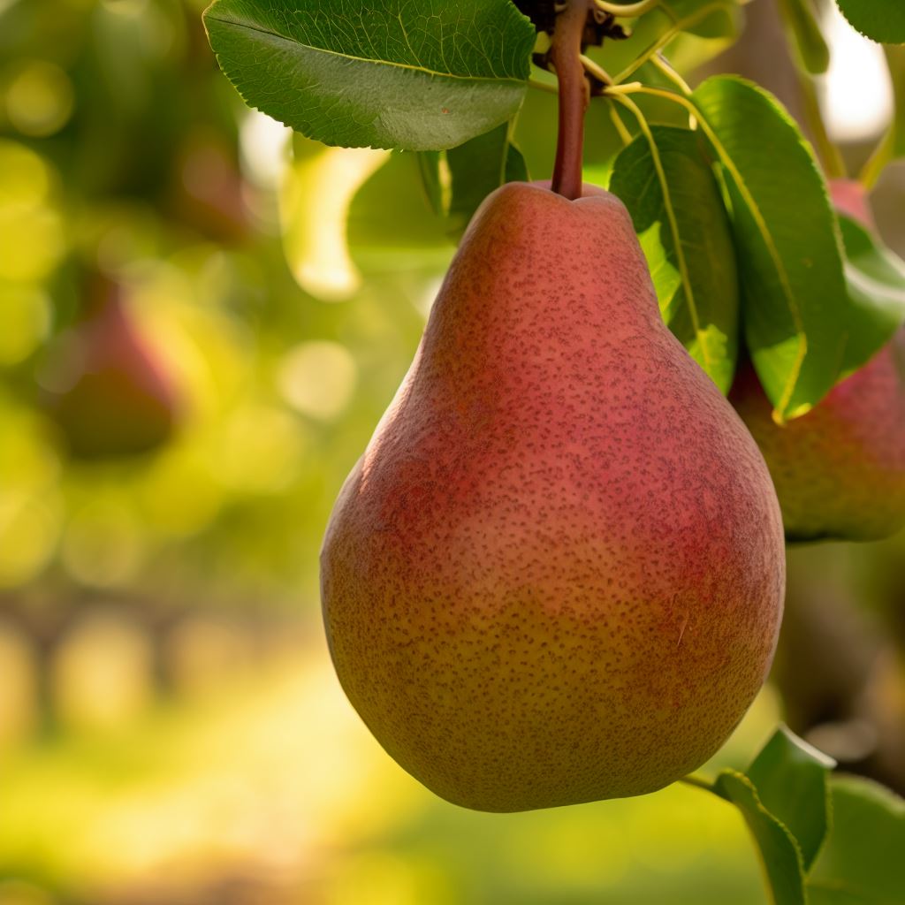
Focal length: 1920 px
the pear @ column 552, row 531 width, estimated (centimeters):
6.9
depth at the pear @ column 552, row 531 (centimeters):
28.8
camera-to-green leaf @ column 779, row 244 distance (centimeters):
34.3
